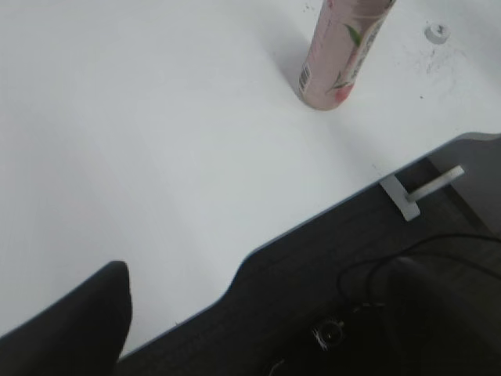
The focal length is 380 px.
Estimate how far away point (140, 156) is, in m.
0.392
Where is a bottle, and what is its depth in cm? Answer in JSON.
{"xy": [348, 23], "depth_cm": 32.8}
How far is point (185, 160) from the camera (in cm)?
39.5
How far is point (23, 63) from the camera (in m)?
0.428
